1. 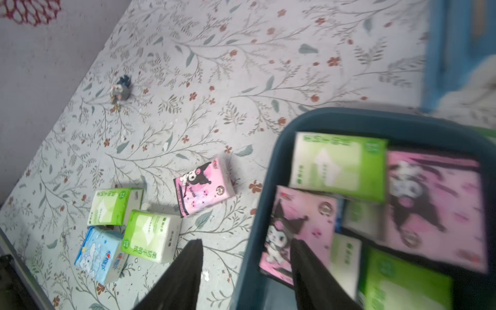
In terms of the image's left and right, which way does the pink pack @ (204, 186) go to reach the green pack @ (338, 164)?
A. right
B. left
A

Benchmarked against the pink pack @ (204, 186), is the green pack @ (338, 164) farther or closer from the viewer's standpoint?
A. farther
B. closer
B

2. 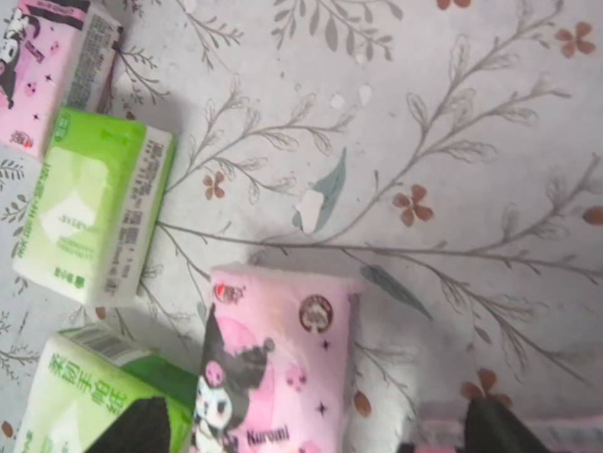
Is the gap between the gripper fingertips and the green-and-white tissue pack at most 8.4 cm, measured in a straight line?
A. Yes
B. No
B

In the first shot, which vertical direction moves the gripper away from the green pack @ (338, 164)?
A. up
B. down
B

